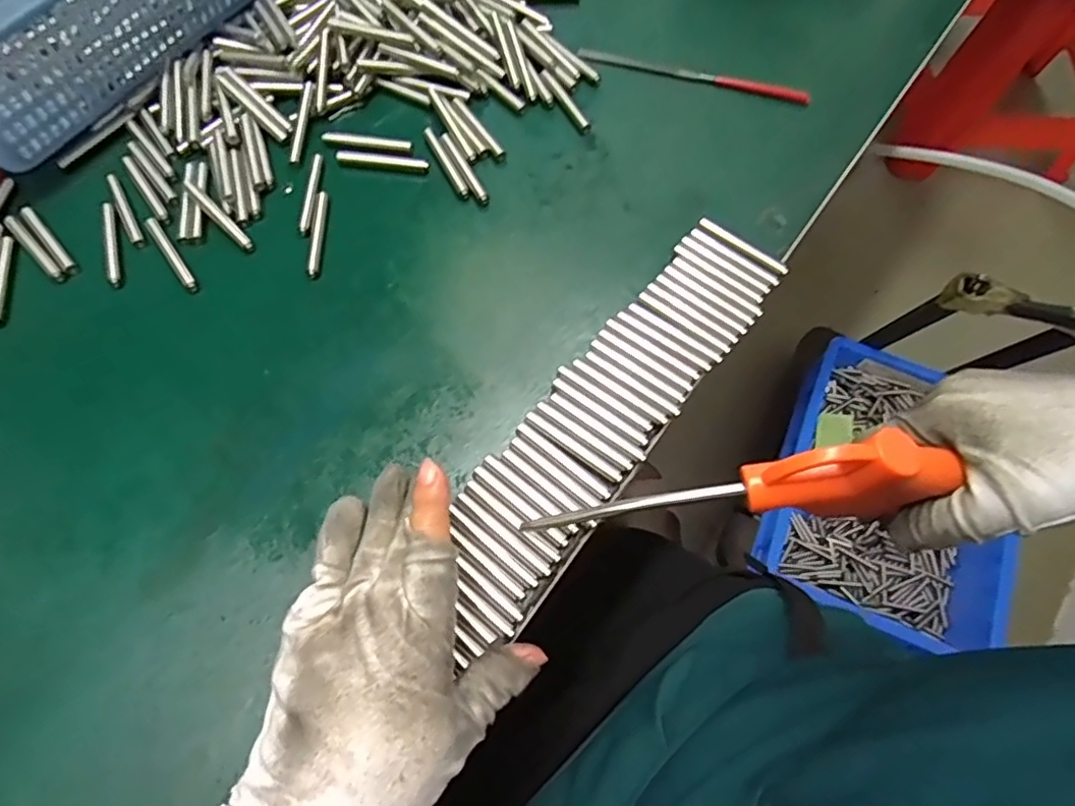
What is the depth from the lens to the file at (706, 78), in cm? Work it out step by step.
Opposite edges: (577, 52), (811, 100)
Actual size across the view: about 16.2 cm
Size in the image = sqrt((811 - 577)^2 + (100 - 52)^2) = 239 px
Focal length: about 600 px
Depth = focal length * actual size / size in the image = 600 * 16.2 / 239 = 40.7 cm
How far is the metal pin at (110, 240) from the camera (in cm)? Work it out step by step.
Opposite edges: (107, 202), (115, 288)
Actual size across the view: about 5.1 cm
Size in the image = sqrt((115 - 107)^2 + (288 - 202)^2) = 86 px
Depth = focal length * actual size / size in the image = 600 * 5.1 / 86 = 35.6 cm
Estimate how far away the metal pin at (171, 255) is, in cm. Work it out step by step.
Opposite edges: (147, 218), (195, 292)
Actual size across the view: about 5.2 cm
Size in the image = sqrt((195 - 147)^2 + (292 - 218)^2) = 88 px
Depth = focal length * actual size / size in the image = 600 * 5.2 / 88 = 35.5 cm
